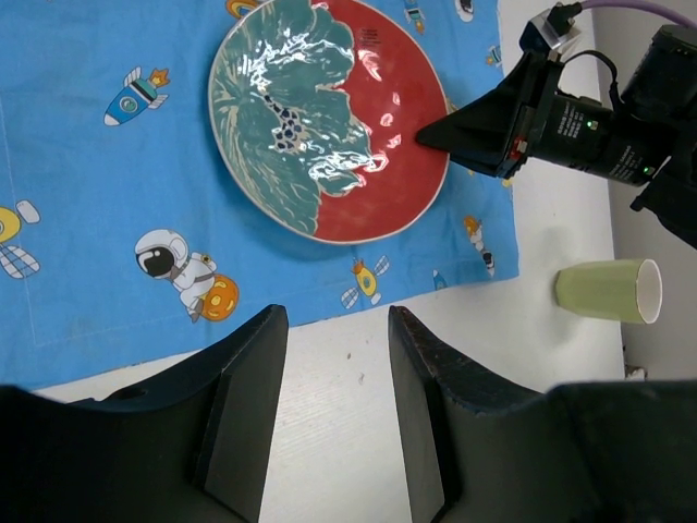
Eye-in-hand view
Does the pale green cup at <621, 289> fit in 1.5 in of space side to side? no
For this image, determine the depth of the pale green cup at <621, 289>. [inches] 20.8
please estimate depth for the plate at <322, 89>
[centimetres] 37.6
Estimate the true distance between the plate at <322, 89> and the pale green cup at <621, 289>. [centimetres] 43.4
